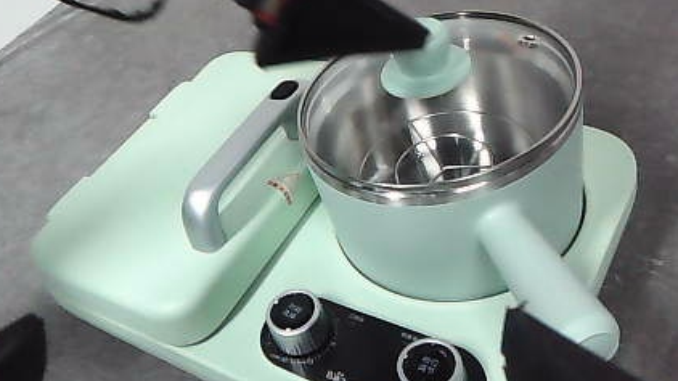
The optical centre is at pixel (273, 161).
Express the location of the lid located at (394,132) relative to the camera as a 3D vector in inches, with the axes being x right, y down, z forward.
(2.9, -0.7, 17.3)

